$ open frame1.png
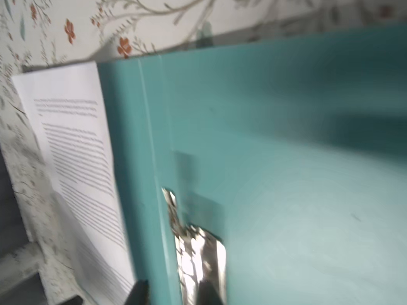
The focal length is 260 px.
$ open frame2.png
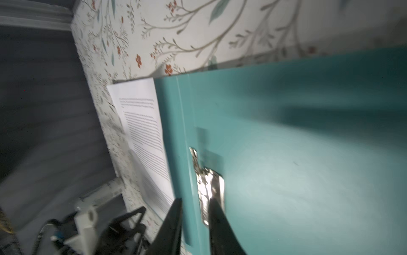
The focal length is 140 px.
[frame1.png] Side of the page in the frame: left.
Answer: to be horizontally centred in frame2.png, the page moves right.
